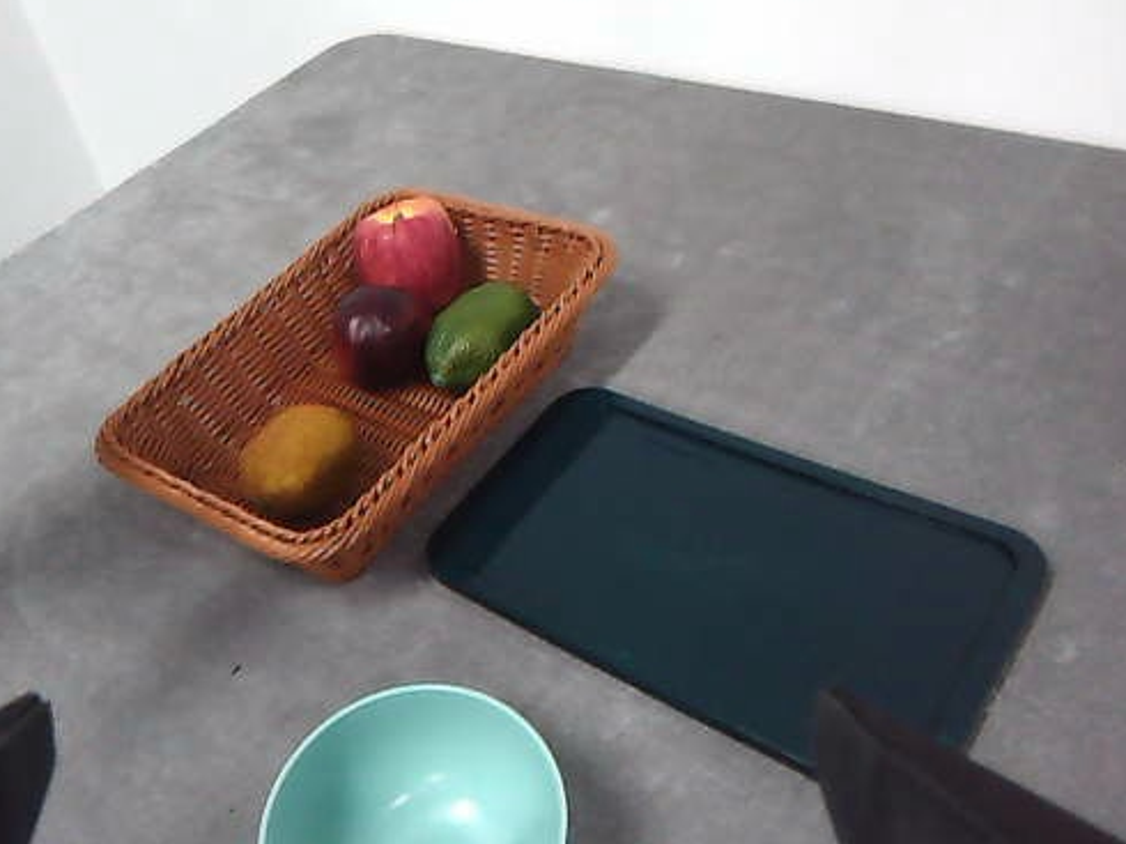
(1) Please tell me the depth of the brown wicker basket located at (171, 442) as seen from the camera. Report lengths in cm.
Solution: approx. 61.1 cm
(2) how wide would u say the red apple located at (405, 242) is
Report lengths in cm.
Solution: approx. 6.4 cm
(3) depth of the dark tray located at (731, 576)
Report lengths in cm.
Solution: approx. 50.8 cm
